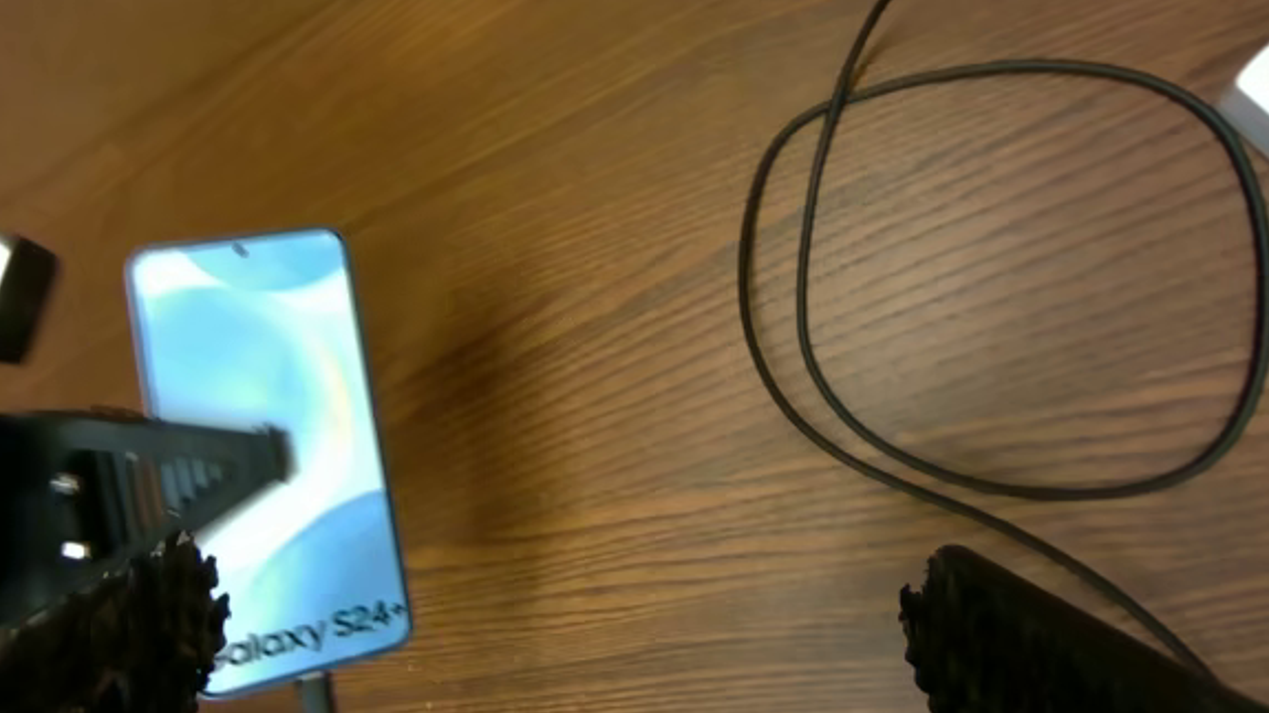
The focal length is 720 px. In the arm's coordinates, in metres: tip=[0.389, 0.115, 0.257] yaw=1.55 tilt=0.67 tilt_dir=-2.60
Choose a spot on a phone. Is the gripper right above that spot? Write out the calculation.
Phone: at (248, 345)
Where the gripper would land: (798, 460)
Gap right in the picture ~ -0.169 m
Gap up in the picture ~ 0.043 m
Picture right, in the arm's axes = (cos(yaw), sin(yaw)) = (cos(1.55), sin(1.55)) = (0.021, 1.000)
Picture up, in the arm's axes = (-sin(yaw), cos(yaw)) = (-1.000, 0.021)
Move = gap right * picture right + gap up * picture up = -0.169 * (0.021, 1.000) + 0.043 * (-1.000, 0.021) = (-0.047, -0.168) m
Target = tip + move = (0.389, 0.115) + (-0.047, -0.168) = (0.342, -0.053) m
Distance to move = sqrt((-0.047)**2 + (-0.168)**2) = 0.174 m
Lined up (within 0.02 m)? 0.174 >= 0.02, so no
